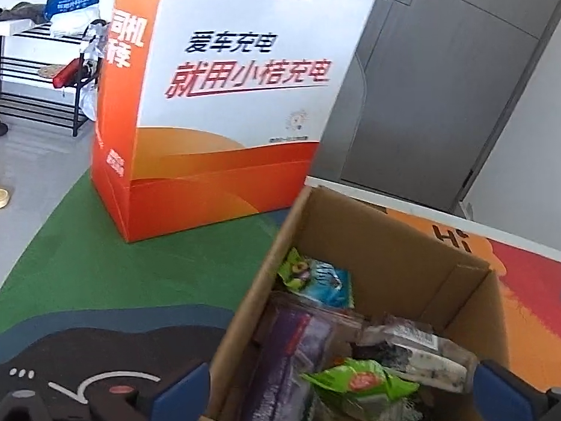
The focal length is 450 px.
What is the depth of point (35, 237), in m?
0.309
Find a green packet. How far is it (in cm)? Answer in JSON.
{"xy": [359, 389], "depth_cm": 20.5}
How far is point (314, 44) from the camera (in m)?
0.344
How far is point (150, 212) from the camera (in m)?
0.347
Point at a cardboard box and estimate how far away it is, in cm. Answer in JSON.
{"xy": [403, 272], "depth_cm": 34.0}
